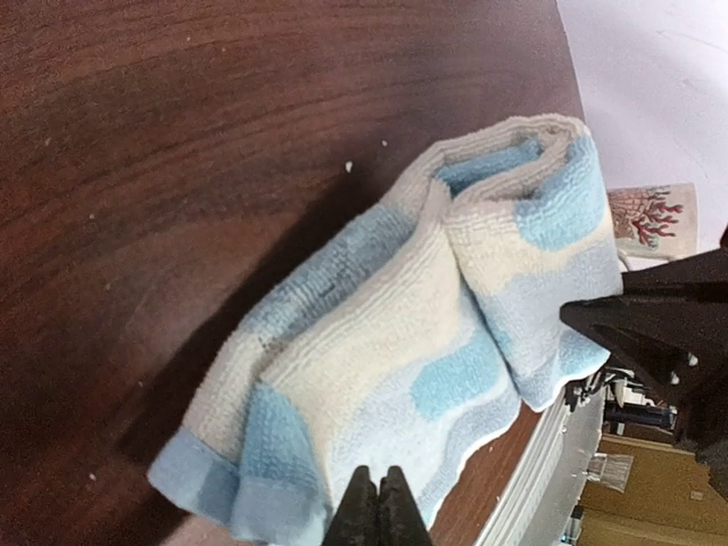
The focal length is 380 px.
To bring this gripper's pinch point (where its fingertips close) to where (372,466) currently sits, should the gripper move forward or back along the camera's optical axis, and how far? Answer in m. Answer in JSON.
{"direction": "forward", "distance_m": 0.031}

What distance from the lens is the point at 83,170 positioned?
0.06 meters

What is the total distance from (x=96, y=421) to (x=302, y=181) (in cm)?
8.6

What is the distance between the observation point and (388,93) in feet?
0.44

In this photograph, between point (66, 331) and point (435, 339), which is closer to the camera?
point (66, 331)

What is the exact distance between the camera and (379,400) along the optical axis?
0.397ft

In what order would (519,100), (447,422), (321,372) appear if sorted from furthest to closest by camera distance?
(519,100) > (447,422) > (321,372)

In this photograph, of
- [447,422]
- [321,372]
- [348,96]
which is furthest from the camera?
[447,422]

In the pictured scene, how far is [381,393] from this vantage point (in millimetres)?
121

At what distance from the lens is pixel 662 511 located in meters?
1.67

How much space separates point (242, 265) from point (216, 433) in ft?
0.14

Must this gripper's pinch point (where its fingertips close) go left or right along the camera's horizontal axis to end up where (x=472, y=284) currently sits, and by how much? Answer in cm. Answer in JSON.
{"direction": "right", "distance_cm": 3.2}

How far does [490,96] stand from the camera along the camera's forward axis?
0.20 metres

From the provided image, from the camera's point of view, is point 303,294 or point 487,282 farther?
point 487,282

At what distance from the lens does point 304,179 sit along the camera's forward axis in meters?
0.11

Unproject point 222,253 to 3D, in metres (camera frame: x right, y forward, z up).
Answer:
(-0.039, 0.092, 0.008)

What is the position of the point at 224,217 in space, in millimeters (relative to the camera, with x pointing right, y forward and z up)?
(-38, 92, 17)

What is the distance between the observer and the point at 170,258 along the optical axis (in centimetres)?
8.2

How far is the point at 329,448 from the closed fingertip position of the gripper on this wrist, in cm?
1.9

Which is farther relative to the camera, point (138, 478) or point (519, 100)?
point (519, 100)

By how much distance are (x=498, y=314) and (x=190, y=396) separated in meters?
0.11

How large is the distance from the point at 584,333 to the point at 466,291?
0.07 metres

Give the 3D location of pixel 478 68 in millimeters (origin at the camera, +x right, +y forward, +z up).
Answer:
(60, 191, 124)

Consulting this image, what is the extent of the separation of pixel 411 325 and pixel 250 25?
0.328 ft

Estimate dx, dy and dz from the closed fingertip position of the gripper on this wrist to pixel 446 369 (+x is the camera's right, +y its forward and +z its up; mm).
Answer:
(26, 48, 21)

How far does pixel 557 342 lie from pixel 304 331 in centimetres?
12.5

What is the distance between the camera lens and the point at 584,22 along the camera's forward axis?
1.244 ft
